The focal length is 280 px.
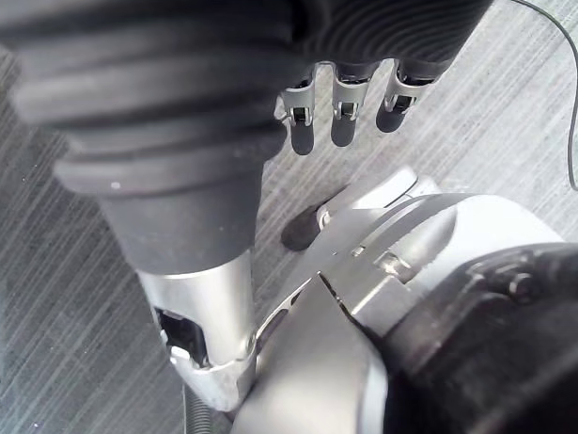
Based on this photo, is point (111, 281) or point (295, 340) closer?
point (295, 340)

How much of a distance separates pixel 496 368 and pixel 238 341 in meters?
0.065

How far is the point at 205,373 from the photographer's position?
0.071m

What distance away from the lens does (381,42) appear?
6.4cm

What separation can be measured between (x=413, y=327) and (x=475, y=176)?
63.0 centimetres

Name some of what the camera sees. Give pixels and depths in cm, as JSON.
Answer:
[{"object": "grey floor", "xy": [56, 301], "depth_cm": 63.0}]

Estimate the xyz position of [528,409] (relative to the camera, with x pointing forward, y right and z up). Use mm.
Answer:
(61, 54, -43)

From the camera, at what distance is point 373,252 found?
5.51 inches

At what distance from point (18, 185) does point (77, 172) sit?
0.840m

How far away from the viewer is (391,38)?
6.3 cm

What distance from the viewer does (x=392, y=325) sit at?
81 millimetres

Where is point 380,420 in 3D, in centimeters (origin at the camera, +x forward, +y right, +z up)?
(5.9, 1.9, -4.3)

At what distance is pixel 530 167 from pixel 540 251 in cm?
67.6

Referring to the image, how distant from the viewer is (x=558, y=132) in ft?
1.916

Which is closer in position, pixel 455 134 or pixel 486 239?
pixel 486 239

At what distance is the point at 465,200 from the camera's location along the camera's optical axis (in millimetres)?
117

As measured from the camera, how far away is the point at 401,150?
59.6 cm

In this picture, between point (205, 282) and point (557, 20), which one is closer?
point (205, 282)
